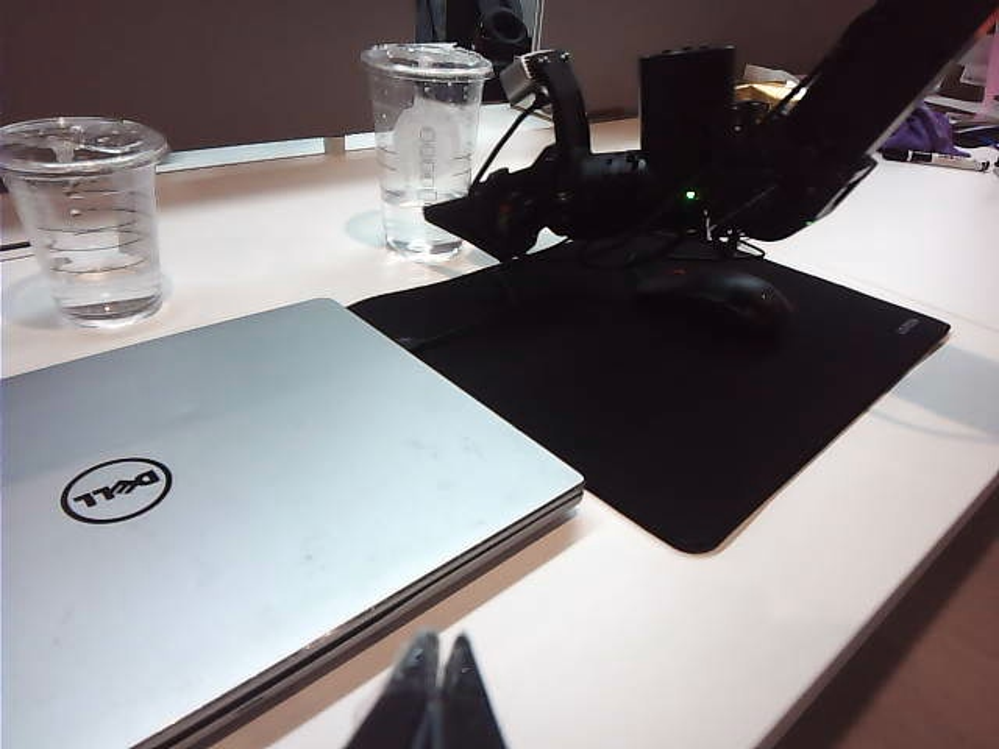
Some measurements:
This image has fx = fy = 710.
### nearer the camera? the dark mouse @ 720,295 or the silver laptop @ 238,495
silver laptop

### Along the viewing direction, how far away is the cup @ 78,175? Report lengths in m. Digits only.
0.387

